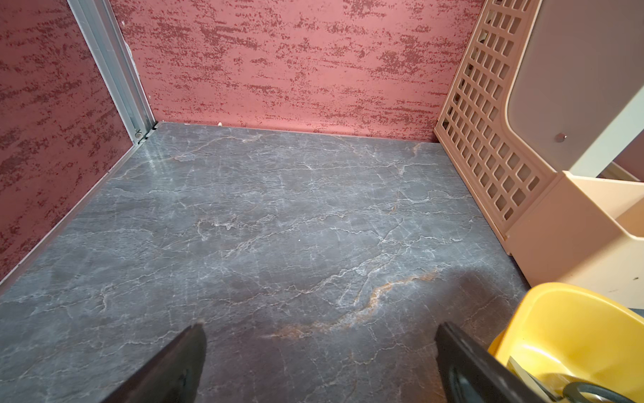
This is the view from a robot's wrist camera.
the black scissor handle seen at 590,393 z-depth - 167 mm
distance between the black scissor handle seen at 590,393 and point 76,241 - 436 mm
distance camera to point 214,401 - 156 mm
direct distance point 485,114–point 40,160 - 550 mm
